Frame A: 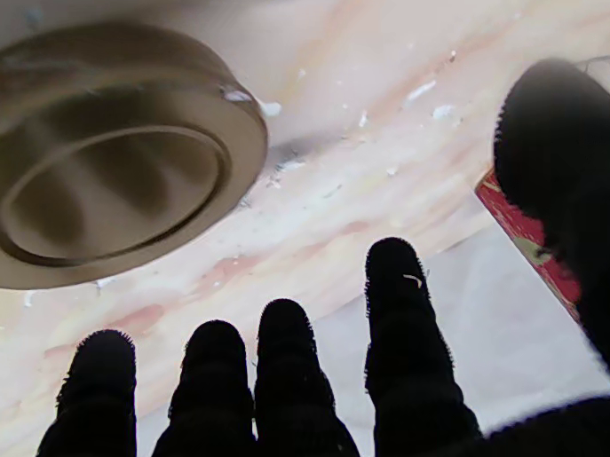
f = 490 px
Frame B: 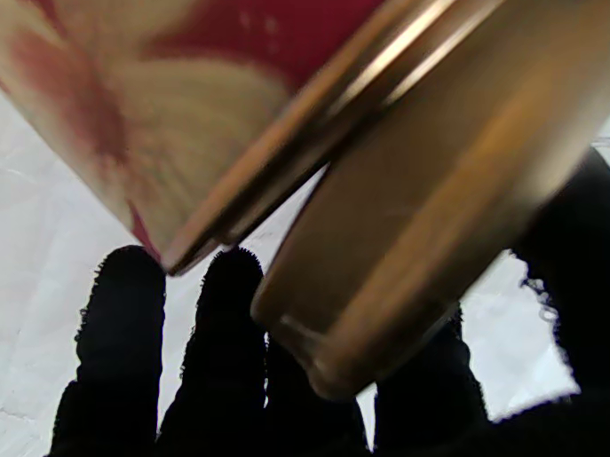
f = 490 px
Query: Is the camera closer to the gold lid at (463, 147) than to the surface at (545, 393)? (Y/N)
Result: Y
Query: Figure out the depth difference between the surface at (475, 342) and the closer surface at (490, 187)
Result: around 9.7 in
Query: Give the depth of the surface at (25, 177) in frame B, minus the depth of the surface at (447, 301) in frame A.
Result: -12.0 in
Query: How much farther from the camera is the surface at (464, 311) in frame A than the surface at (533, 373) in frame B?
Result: 10.2 in
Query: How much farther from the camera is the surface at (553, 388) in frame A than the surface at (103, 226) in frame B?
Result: 10.0 in
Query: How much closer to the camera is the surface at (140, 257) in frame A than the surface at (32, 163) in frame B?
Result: 4.2 in
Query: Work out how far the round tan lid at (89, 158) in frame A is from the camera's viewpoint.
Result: around 4.3 in
